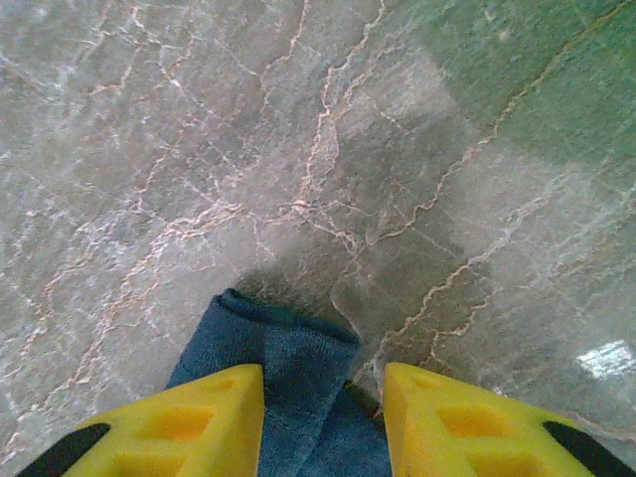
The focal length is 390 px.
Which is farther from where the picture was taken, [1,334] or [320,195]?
[1,334]

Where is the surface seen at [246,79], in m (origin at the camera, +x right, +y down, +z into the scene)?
(-0.017, -0.036, 0.089)

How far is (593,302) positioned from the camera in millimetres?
85

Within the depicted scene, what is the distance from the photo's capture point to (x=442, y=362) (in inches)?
3.69

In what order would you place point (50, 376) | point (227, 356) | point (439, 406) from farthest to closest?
point (50, 376) > point (227, 356) > point (439, 406)

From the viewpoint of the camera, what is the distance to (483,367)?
9.2cm

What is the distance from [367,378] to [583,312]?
2.05 inches

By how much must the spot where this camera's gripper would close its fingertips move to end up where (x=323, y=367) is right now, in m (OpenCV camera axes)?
(0.000, -0.004, -0.003)

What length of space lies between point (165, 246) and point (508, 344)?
0.088m

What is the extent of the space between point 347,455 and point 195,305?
0.182ft

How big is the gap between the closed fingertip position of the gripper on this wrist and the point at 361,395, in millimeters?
13

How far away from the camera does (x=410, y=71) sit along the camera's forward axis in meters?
0.083

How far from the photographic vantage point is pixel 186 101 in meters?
0.093

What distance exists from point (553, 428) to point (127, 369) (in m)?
0.105

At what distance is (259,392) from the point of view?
87 mm

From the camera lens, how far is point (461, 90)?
82 millimetres

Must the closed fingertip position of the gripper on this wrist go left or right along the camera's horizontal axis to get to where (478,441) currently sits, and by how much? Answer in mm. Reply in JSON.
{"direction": "right", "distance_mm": 23}

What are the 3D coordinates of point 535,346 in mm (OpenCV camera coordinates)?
(49, 26, 89)

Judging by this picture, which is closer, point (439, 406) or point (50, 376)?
point (439, 406)

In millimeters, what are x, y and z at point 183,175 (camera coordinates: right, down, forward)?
(-35, -15, 97)

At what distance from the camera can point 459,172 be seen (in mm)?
85

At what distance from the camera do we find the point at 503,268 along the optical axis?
3.43 inches

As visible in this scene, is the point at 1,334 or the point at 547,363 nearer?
the point at 547,363

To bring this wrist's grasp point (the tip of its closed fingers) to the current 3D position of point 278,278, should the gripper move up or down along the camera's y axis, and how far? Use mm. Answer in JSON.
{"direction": "up", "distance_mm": 24}

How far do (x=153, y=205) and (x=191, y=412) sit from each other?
0.175 ft

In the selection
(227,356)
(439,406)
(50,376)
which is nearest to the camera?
(439,406)

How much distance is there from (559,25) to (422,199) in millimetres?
43
